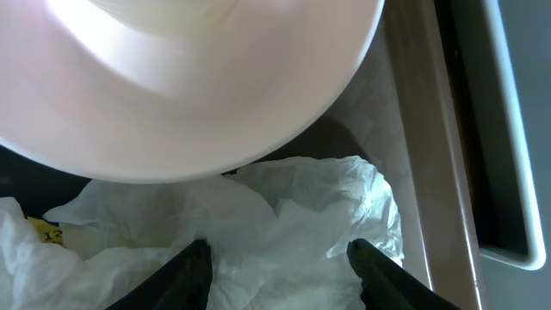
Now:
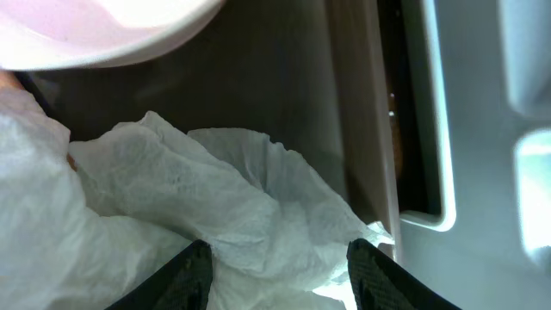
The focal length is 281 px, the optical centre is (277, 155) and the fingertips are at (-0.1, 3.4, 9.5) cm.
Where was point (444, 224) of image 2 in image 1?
[532, 264]
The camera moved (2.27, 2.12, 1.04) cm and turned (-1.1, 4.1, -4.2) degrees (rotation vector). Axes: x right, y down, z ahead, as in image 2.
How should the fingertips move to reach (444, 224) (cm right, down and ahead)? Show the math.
In image 1: (532, 264)
Lens distortion: small
With the camera's turn undone = (532, 264) rotated by (1.1, -4.1, 4.2) degrees = (488, 268)
Disparity in x = 488 - 444 = 44 px
Pixels from centre = 488 - 277 = 211 px
Depth = (focal length * move right - pixels from centre * move ahead) / disparity = (281 * 2.27 - 211 * 1.04) / 44 = (637.87 - 219.44) / 44 = 418.43 / 44 = 9.5 cm
Right of the camera = (x - centre x) * depth / focal length = (444 - 277) * 9.5 / 281 = 5.6 cm
Down from the camera = (y - centre y) * depth / focal length = (224 - 155) * 9.5 / 281 = 2.3 cm
Offset = (right, down, depth) - fingertips = (5.6, 2.3, 9.5) - (-0.1, 3.4, 9.5) = (5.7, -1.1, 0.0) cm
Between the fingers? no
